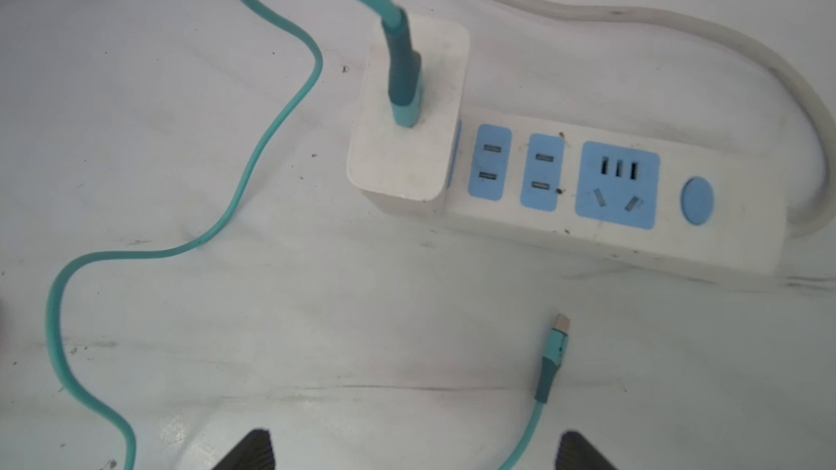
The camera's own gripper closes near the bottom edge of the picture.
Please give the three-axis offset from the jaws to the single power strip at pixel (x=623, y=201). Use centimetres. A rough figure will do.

9 cm to the right, 3 cm up and 9 cm forward.

